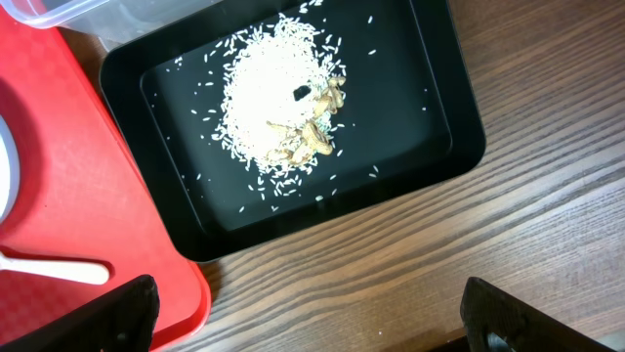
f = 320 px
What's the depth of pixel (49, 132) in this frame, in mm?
Pixel (49, 132) is at a depth of 295 mm.
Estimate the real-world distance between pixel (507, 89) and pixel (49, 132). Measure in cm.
From pixel (507, 89) to pixel (49, 132) it is 41.8 cm.
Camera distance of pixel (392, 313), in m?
Seen from the camera, pixel (392, 313) lies at a depth of 0.315 m.
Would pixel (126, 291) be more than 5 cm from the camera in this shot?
Yep
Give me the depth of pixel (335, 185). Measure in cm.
From the lens, pixel (335, 185) is about 29.1 cm away.
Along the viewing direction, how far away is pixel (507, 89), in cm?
Pixel (507, 89) sits 27.2 cm from the camera.
